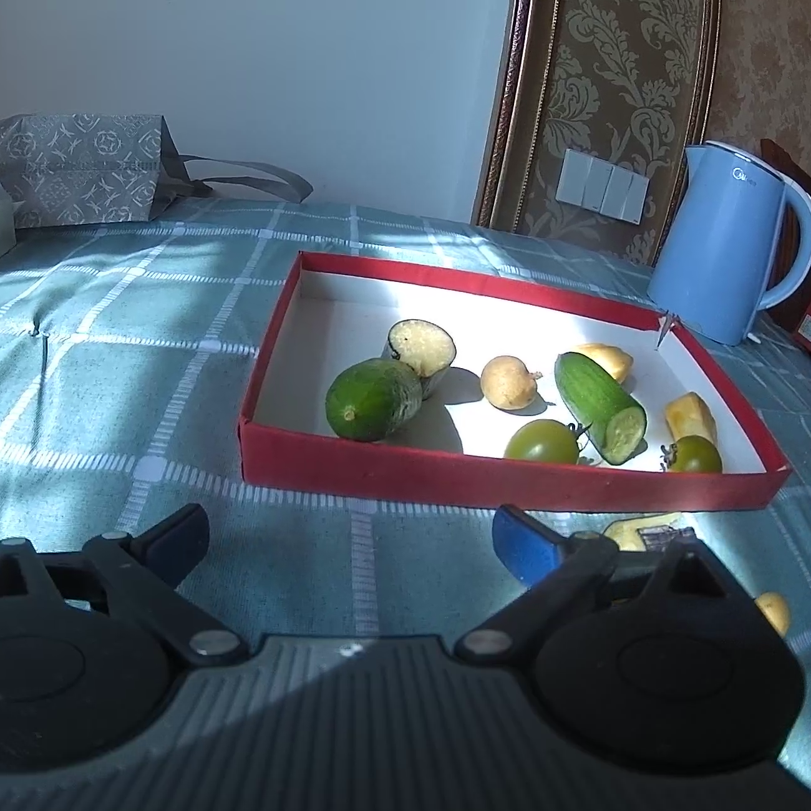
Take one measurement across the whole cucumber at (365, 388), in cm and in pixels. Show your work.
Real size: about 2.8 cm
Edges: (349, 366), (394, 430)
Size in the image = sqrt((394 - 349)^2 + (430 - 366)^2) = 78 px
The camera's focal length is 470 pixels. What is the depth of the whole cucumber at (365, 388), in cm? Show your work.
Distance from the camera = focal length * real size / size in the image = 470 * 2.8 / 78 = 16.9 cm
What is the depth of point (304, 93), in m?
0.595
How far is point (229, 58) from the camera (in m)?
0.559
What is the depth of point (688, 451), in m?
0.196
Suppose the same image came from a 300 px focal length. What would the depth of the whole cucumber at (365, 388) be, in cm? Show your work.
Distance from the camera = focal length * real size / size in the image = 300 * 2.8 / 78 = 10.8 cm
